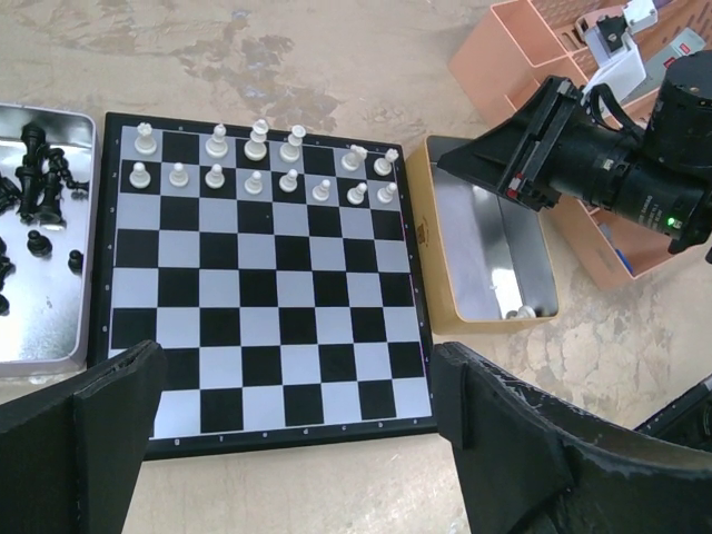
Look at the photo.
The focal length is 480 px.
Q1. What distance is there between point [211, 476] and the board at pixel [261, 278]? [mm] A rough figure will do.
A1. Around 156 mm.

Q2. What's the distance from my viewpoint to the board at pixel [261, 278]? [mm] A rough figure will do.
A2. Around 393 mm.

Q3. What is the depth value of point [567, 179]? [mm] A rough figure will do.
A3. Around 381 mm.

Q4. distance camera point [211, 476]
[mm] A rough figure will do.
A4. Around 344 mm.

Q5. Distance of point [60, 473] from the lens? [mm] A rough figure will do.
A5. Around 85 mm.

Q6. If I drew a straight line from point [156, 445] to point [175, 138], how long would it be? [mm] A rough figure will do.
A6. Around 252 mm.

